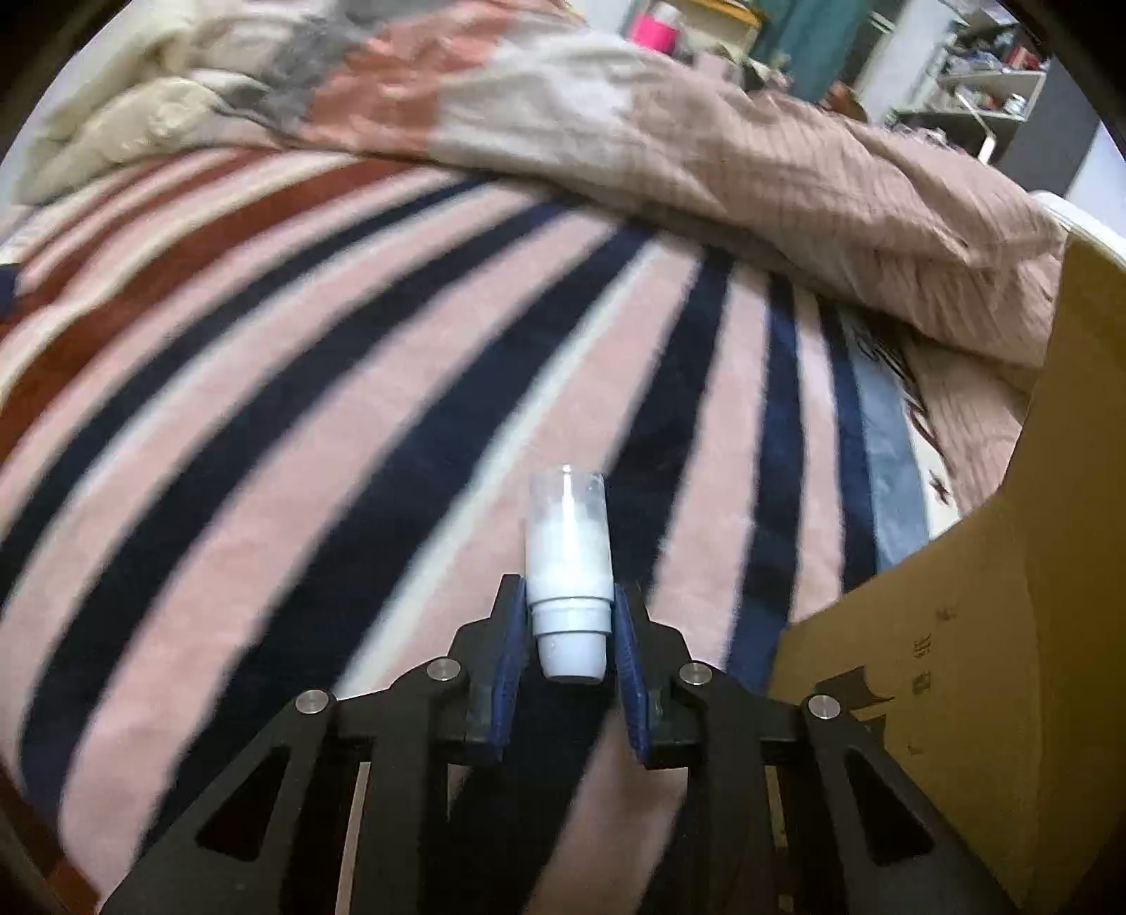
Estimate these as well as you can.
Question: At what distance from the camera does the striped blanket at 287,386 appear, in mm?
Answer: 144 mm

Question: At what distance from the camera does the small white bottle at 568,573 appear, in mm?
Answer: 109 mm

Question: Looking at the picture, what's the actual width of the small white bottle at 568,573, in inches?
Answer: 0.9 in

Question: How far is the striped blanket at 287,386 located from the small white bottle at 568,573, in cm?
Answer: 13.0 cm

